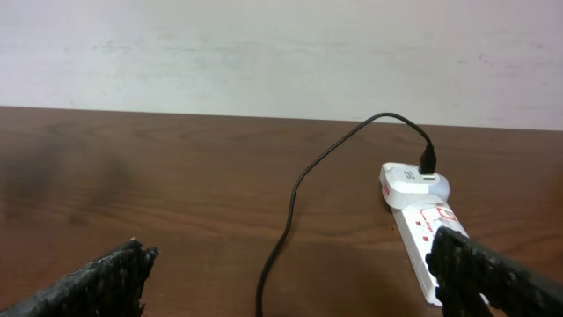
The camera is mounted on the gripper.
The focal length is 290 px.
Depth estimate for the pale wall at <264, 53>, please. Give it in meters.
0.562 meters
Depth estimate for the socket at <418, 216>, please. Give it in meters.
0.319 meters
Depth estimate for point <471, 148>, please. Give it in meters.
0.516 meters
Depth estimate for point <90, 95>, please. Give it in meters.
0.652 meters
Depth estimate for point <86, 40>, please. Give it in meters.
0.587 meters
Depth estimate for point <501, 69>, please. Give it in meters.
0.537 meters
